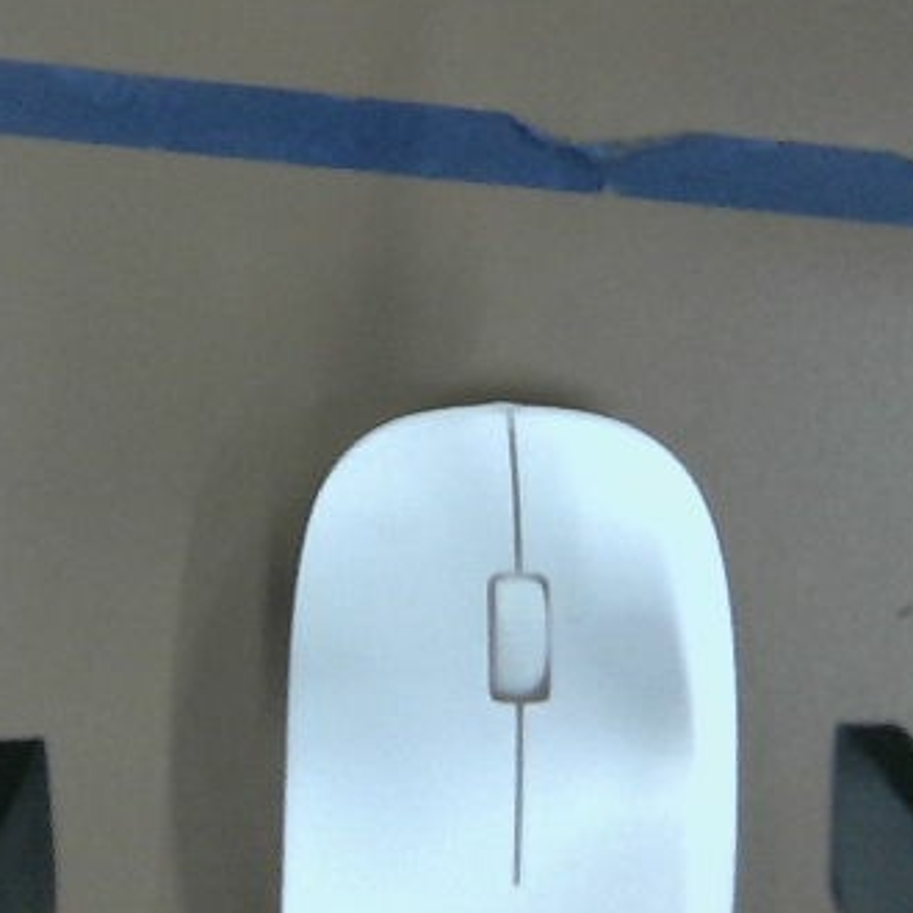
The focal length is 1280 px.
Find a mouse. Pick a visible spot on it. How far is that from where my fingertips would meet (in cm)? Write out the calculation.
Where the fingertips would meet: at (435, 768), depth ≈ 16.0 cm
Mouse: at (513, 740), depth ≈ 16.5 cm
Forward = object depth - fingertip depth = 16.5 - 16.0 = 0.5 cm
Right of the fingertips ≈ 1.0 cm
Down from the fingertips ≈ -0.2 cm
Straight-line distance = √(forward² + right² + down²) = √(0.5² + 1.0² + (-0.2)²) = 1.1 cm
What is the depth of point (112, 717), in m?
0.181
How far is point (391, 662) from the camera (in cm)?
16.5
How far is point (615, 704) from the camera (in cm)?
16.5
